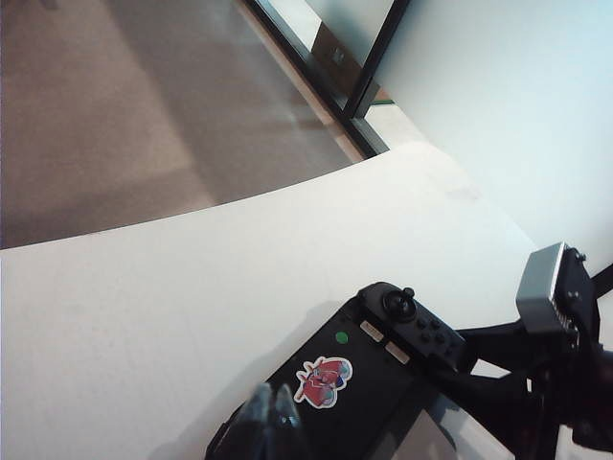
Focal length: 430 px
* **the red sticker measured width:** 1.4 inches.
